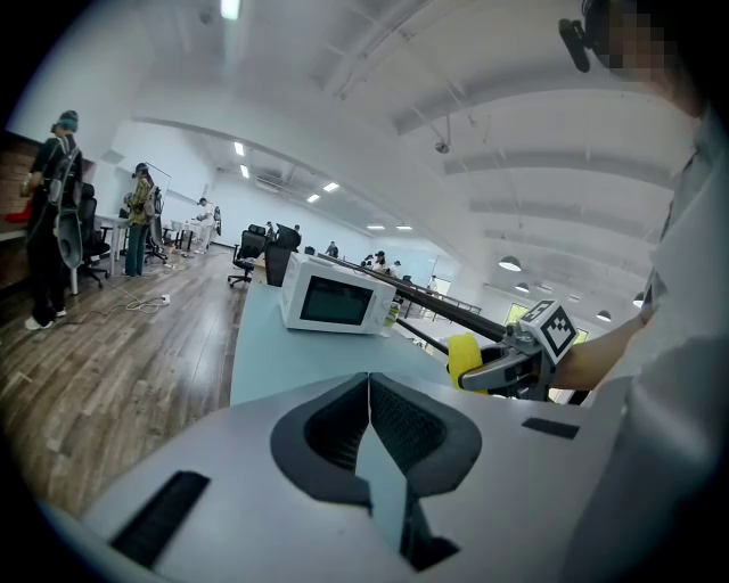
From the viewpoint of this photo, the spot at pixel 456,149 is 2.387 m away.
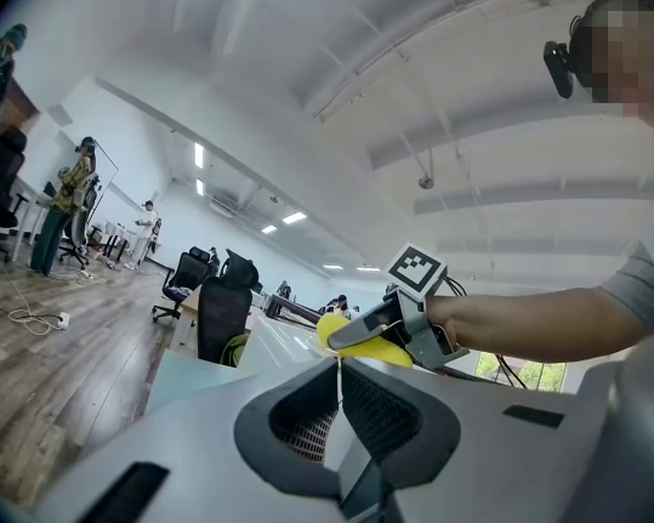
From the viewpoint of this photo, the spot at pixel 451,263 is 4.463 m away.
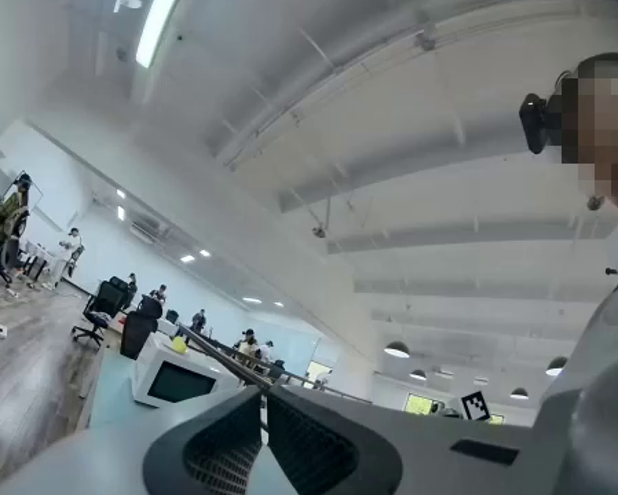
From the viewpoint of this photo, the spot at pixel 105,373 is 0.506 m away.
